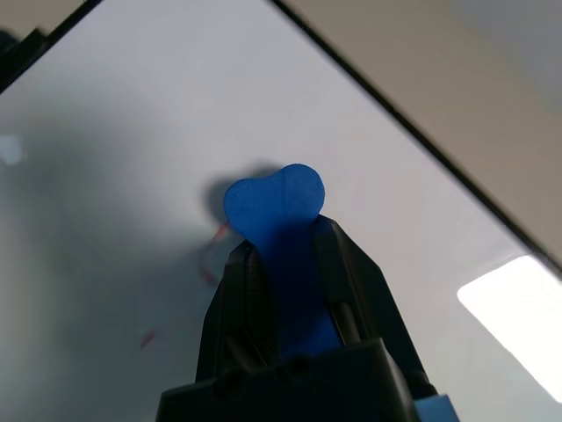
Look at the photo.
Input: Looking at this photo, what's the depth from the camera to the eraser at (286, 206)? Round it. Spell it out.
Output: five inches
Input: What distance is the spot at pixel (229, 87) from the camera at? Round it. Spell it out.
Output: seven inches
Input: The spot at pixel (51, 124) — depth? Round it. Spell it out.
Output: seven inches
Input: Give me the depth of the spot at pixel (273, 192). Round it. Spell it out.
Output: five inches
